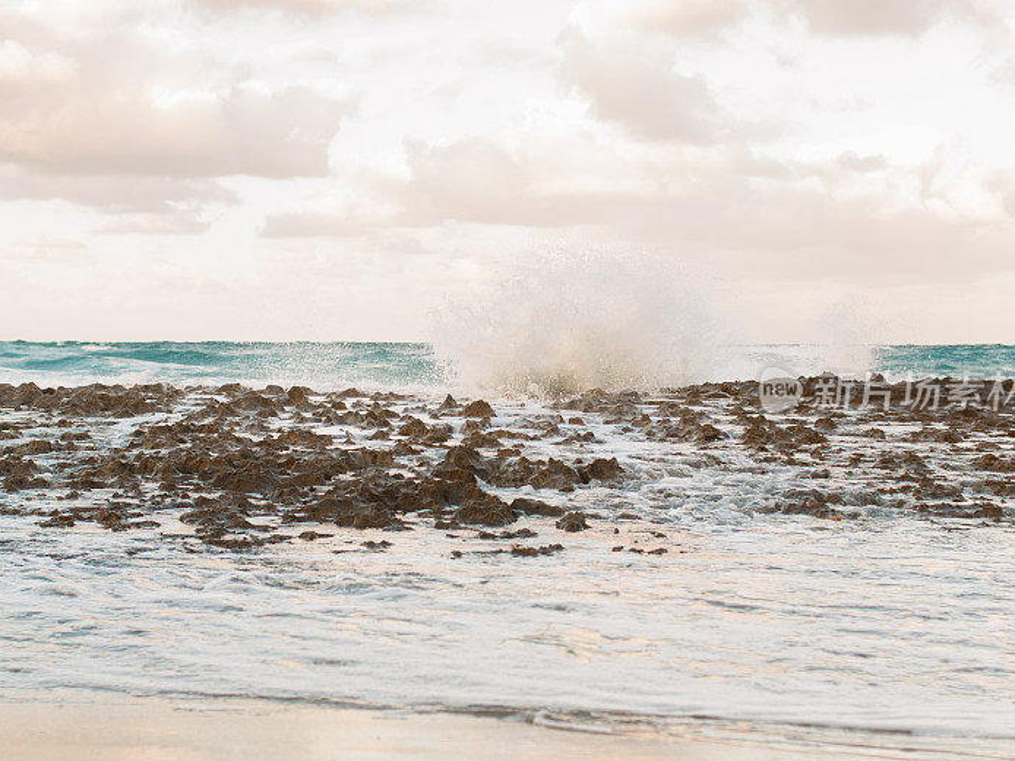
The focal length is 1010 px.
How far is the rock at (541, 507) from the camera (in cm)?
694.9
